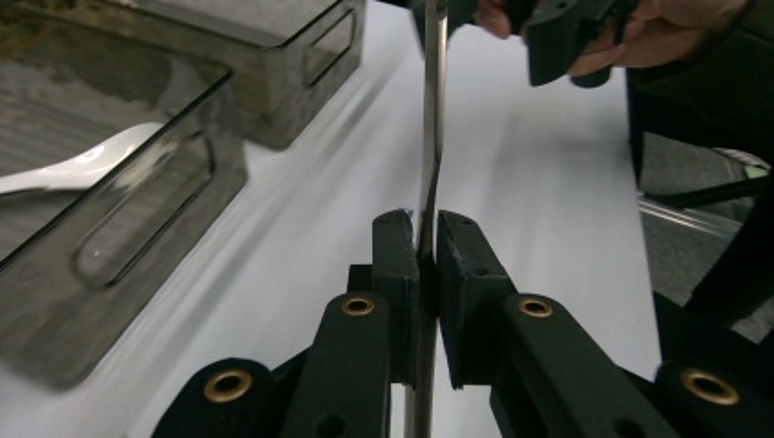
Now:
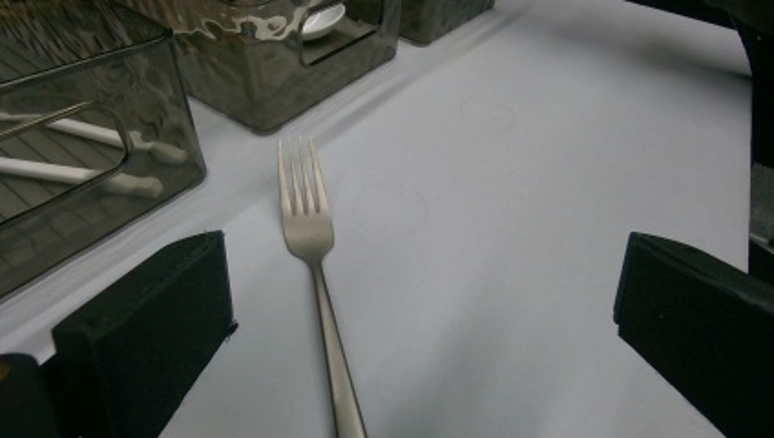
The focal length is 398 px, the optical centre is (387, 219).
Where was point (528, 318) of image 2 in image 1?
out of view
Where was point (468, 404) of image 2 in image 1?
out of view
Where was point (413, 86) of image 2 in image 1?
[276, 227]
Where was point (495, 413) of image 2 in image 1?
out of view
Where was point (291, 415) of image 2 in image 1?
out of view
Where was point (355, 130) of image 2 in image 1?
[206, 334]
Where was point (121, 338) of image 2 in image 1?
on the gripper
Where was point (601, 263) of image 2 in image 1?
out of view
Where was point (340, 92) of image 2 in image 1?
[180, 265]
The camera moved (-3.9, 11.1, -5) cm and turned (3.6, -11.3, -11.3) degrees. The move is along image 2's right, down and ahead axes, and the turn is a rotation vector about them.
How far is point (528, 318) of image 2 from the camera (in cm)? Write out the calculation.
Match in image 1: out of view, so can't triangulate
Depth by eye ≈ 17.6 cm
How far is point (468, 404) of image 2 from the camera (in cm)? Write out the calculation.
Match in image 1: out of view, so can't triangulate
Depth by eye ≈ 14.9 cm
